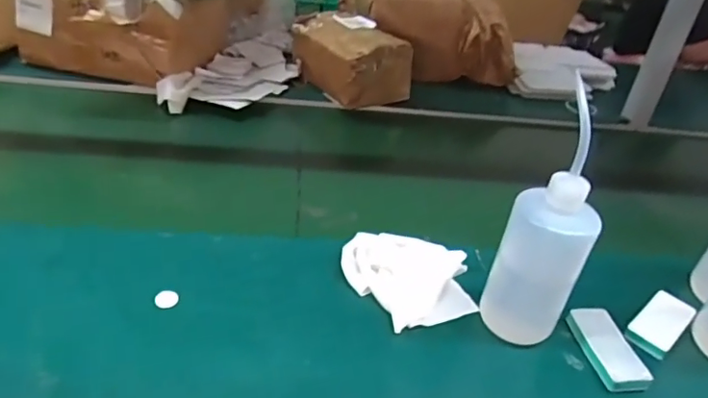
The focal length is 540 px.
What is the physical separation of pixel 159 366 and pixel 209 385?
4.9 centimetres

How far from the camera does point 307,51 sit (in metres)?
1.001

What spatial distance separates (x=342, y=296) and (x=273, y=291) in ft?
0.231

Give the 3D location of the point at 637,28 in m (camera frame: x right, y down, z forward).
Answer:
(0.802, -0.483, 1.540)

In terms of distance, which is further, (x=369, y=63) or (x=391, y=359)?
(x=369, y=63)

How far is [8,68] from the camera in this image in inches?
35.99

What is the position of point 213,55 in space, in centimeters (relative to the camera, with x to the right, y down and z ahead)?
(-26.3, -26.8, 101.4)

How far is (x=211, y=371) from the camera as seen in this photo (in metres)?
0.469

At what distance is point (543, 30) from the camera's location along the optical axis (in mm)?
2007

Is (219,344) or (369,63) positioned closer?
(219,344)

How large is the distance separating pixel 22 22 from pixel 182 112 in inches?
11.93

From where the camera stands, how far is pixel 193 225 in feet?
3.607

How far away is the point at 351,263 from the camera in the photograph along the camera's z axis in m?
0.580

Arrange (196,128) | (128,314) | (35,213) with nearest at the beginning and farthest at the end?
1. (128,314)
2. (196,128)
3. (35,213)

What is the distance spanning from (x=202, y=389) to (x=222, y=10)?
2.563 feet

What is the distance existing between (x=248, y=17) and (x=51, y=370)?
88.0cm

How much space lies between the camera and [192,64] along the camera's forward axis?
0.959m

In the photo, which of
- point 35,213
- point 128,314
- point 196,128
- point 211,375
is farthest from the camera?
point 35,213

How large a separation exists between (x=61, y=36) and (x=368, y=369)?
0.766 metres

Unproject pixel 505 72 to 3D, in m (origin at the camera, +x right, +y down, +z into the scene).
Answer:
(0.304, -0.254, 1.092)

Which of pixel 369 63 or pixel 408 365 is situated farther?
pixel 369 63

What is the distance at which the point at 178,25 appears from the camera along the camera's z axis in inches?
34.61

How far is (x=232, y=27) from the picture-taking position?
110.7cm
